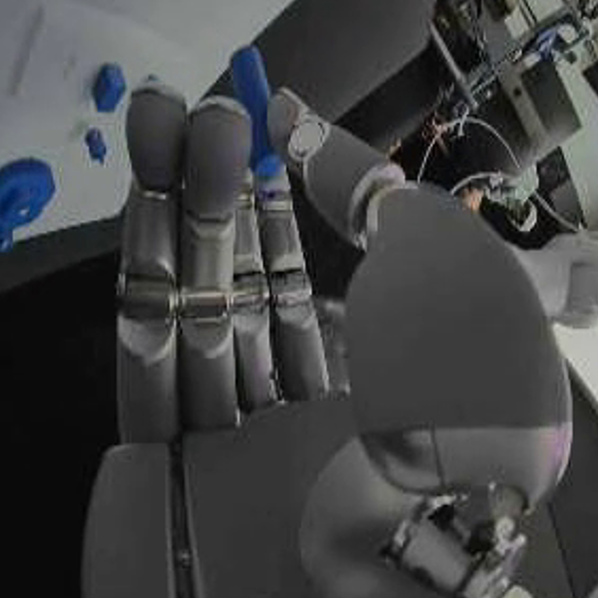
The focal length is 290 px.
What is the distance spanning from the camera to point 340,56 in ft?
1.119

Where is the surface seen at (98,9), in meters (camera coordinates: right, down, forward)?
(-0.119, -0.121, 0.102)

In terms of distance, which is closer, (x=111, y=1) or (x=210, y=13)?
(x=111, y=1)

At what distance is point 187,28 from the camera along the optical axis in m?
0.158

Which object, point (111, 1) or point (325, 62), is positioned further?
point (325, 62)

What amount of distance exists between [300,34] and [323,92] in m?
0.194

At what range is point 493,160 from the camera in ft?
3.242

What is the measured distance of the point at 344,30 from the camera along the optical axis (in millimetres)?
282

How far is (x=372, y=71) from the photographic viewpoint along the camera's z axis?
1.508ft

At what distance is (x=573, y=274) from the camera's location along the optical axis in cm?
30.0

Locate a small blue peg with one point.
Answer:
(251, 90)

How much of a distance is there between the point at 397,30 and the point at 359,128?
0.991m

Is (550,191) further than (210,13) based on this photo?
Yes

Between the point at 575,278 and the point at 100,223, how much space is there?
687 mm

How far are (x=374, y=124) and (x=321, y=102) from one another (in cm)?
93.7

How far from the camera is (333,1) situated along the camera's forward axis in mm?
219

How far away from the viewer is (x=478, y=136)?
1.003 metres

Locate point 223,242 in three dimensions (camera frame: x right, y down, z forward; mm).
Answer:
(-24, -14, 89)
